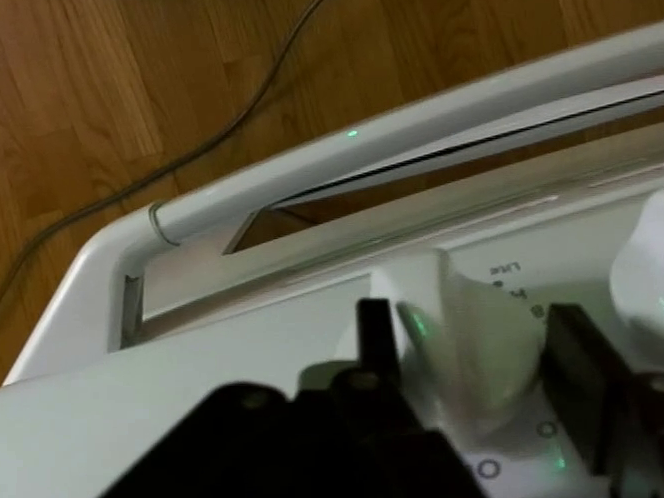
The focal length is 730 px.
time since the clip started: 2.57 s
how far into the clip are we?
we're 2.57 s into the clip.

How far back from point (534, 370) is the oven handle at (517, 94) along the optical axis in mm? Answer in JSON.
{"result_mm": 88}

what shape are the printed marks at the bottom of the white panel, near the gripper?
oval

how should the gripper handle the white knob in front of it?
close the fingers on both sides of its raised ridge and twist it gently.

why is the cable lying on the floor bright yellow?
it isn't yellow, the cable on the floor is dark.

